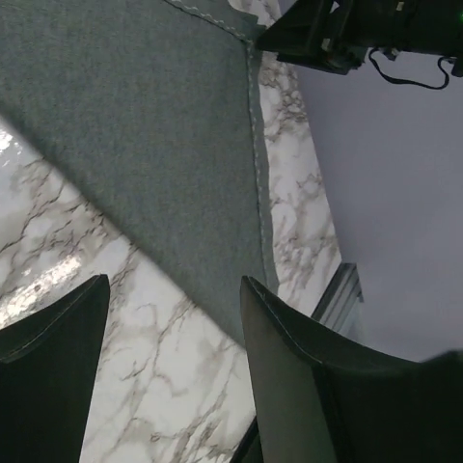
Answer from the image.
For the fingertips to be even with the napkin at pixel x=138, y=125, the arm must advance 21.0 cm.
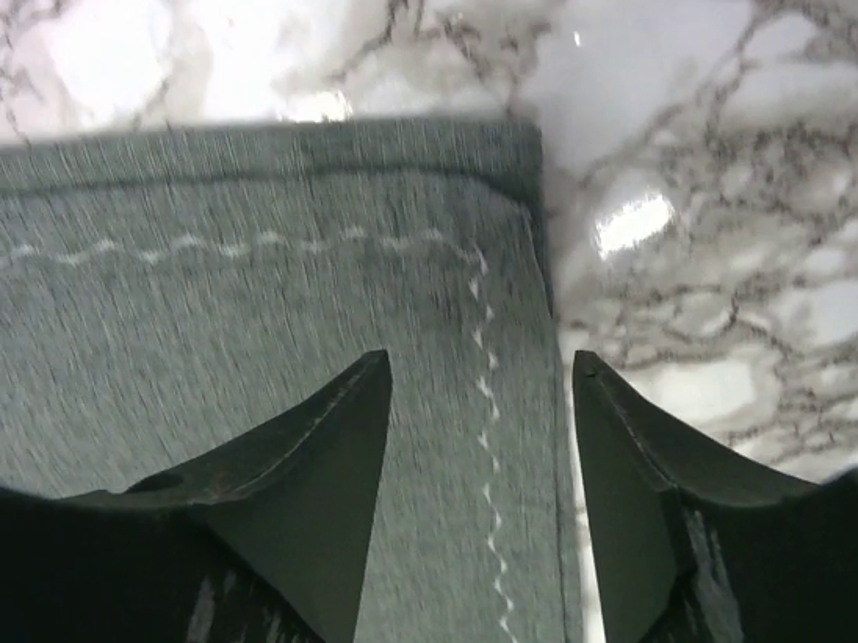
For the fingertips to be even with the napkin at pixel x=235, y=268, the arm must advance 3.2 cm.
